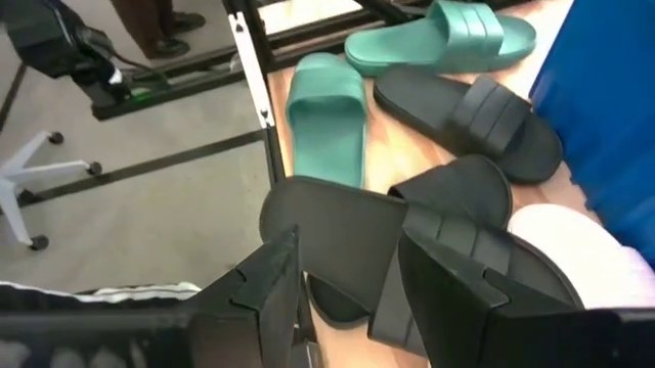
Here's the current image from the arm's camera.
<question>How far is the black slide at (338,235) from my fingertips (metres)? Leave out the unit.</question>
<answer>0.181</answer>
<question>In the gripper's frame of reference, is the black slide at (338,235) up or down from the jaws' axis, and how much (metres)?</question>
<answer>down 0.089</answer>
